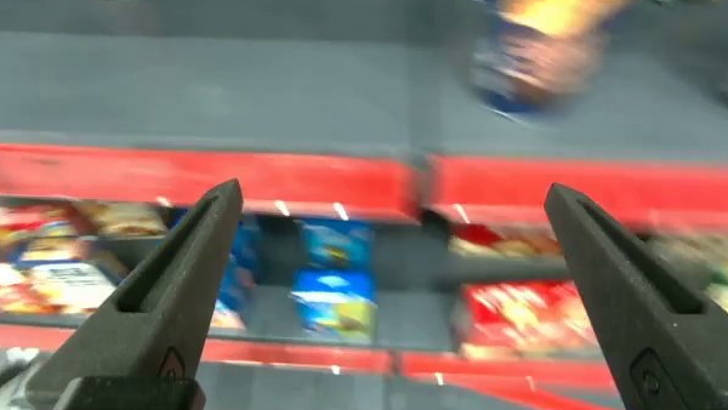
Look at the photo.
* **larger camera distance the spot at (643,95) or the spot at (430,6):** The spot at (430,6)
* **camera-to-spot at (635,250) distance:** 4 inches
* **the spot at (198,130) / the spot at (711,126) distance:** 14 inches
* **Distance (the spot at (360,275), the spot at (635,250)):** 15 inches
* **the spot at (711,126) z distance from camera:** 10 inches
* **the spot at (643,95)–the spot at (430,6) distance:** 8 inches
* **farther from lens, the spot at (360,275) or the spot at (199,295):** The spot at (360,275)
